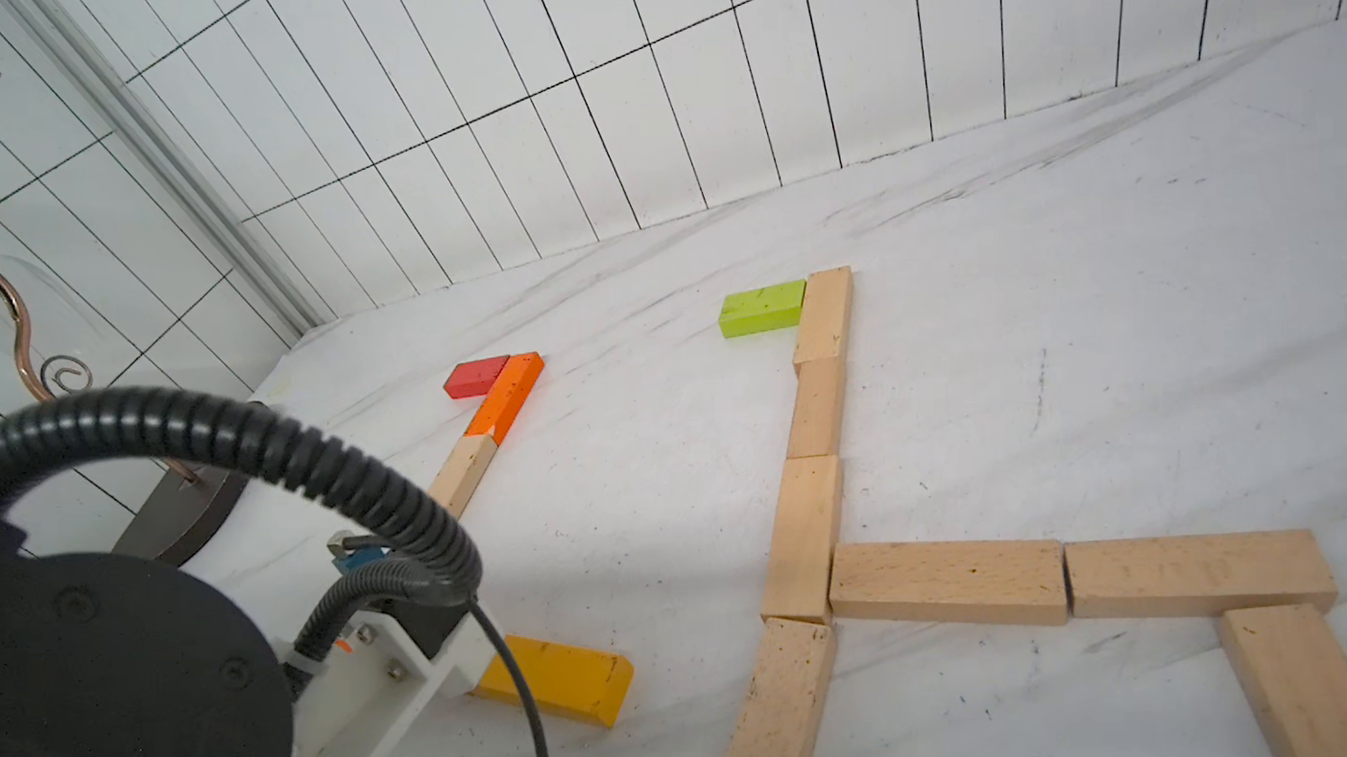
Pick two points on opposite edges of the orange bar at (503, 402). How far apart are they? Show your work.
Real span: about 7.8 cm
Opposite edges: (486, 434), (531, 352)
Span in the image = sqrt((531 - 486)^2 + (434 - 352)^2) = 94 px
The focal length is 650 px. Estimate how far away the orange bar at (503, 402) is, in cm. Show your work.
Distance from the camera = focal length * real span / span in the image = 650 * 7.8 / 94 = 53.9 cm
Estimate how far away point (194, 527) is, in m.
0.567
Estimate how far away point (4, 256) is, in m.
0.620
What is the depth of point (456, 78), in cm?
60.8
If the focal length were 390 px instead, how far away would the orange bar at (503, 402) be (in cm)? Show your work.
Distance from the camera = focal length * real span / span in the image = 390 * 7.8 / 94 = 32.4 cm
